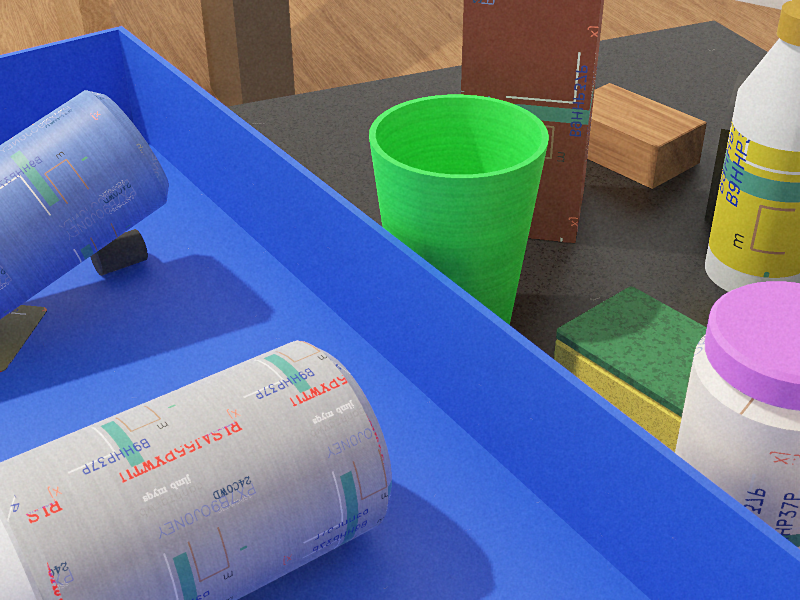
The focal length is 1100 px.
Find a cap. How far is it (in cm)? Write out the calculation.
Pixel: (120, 253)
Opposite edges: (93, 262), (144, 242)
Size in pixels = √((144 − 93)² + (262 − 242)²) = 55 px
Real size ≈ 3.0 cm
Distance = focal length × real size ÷ size in pixels = 1100 × 3.0 ÷ 55 = 60.0 cm
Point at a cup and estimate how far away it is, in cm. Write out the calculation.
Pixel: (461, 208)
Opposite edges: (376, 185), (531, 218)
Size in pixels = √((531 − 376)² + (218 − 185)²) = 158 px
Real size ≈ 7.4 cm
Distance = focal length × real size ÷ size in pixels = 1100 × 7.4 ÷ 158 = 51.5 cm
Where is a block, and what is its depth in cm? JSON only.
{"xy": [642, 137], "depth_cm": 67.9}
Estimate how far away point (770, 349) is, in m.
0.38
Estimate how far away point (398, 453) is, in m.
0.49
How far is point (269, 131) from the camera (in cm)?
75.4
